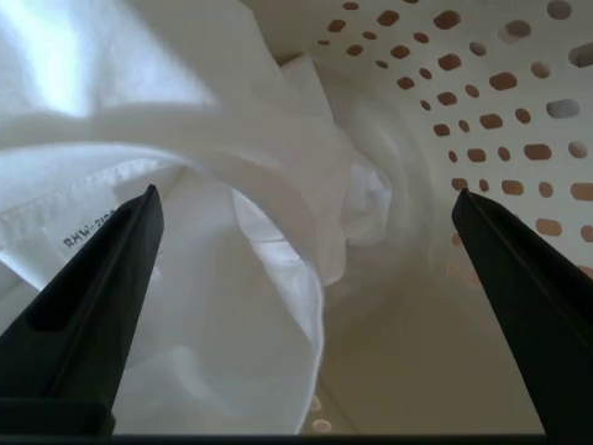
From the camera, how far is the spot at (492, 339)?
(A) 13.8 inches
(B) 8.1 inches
A
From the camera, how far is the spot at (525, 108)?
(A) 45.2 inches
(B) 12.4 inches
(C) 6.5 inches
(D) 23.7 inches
B
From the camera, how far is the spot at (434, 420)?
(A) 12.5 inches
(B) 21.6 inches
A
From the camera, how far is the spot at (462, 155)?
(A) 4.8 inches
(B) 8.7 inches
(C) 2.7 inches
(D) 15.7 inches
D
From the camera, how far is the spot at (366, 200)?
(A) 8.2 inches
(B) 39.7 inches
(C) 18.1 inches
C
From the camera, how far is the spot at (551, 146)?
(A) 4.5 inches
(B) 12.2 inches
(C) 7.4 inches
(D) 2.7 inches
B
